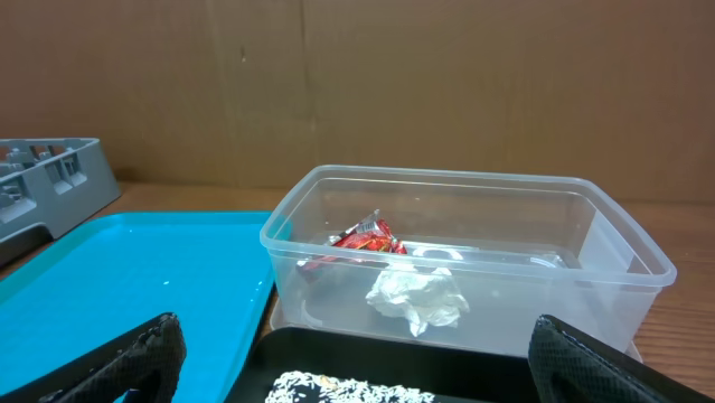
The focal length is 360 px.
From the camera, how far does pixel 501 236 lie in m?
0.445

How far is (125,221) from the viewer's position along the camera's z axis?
0.533 metres

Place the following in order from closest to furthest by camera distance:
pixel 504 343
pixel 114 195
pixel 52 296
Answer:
pixel 504 343 < pixel 52 296 < pixel 114 195

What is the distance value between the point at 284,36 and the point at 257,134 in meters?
0.167

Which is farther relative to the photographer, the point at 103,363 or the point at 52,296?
the point at 52,296

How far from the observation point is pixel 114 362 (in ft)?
0.226

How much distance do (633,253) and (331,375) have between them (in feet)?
0.848

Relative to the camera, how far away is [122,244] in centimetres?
48.5

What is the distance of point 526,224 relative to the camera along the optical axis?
1.402 ft

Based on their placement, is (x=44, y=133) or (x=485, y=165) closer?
(x=485, y=165)

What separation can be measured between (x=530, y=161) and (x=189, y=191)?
1.926 ft

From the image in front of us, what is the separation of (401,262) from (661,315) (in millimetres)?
272

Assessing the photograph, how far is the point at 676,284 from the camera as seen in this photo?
383 mm

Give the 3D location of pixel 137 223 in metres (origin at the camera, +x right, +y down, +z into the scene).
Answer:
(-0.327, 0.032, 0.533)

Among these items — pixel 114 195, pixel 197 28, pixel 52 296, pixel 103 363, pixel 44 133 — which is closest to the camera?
pixel 103 363

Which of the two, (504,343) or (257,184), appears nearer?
(504,343)

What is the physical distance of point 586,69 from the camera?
1.659ft

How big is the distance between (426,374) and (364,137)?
15.88 inches

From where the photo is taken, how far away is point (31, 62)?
2.034 ft

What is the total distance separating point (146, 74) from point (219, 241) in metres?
0.334

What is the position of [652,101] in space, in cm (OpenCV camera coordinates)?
(41.9, -14.2, 51.2)

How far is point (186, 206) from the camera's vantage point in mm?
596

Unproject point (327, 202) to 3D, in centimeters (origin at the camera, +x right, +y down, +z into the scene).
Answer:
(-3.7, 0.1, 45.2)
